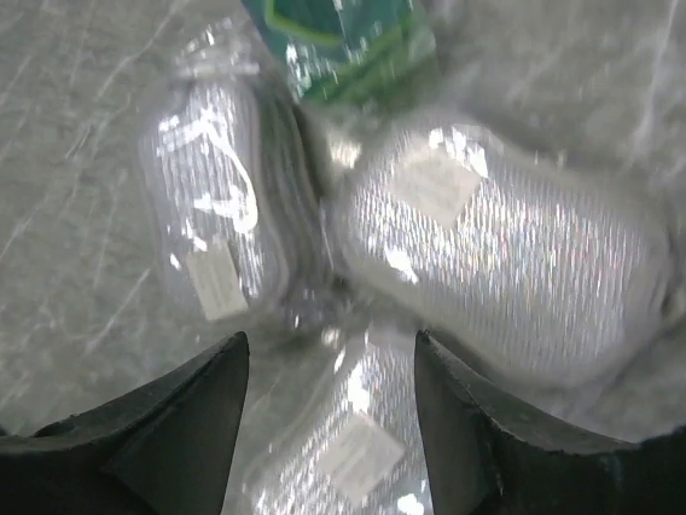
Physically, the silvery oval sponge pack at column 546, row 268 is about 156 mm in length.
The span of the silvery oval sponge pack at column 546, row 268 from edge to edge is 88 mm.
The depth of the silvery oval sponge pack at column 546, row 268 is 200 mm.
